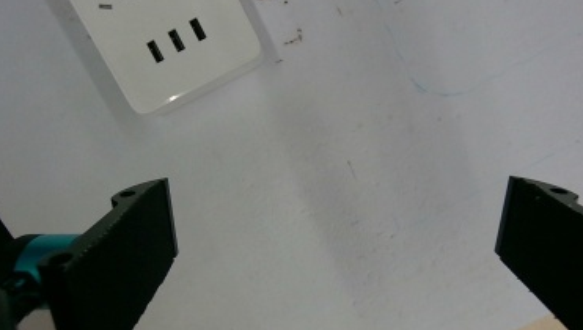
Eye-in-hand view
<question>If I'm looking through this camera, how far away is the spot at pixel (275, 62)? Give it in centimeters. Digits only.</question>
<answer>22.9</answer>
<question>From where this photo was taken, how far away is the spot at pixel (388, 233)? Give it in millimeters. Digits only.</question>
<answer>248</answer>
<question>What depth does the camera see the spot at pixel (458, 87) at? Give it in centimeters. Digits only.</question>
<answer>23.3</answer>
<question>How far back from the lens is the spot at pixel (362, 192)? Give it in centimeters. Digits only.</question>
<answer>24.3</answer>
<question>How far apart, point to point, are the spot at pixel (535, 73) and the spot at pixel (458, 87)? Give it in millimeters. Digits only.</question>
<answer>55</answer>
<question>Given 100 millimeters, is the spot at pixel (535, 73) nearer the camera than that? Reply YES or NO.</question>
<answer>NO</answer>
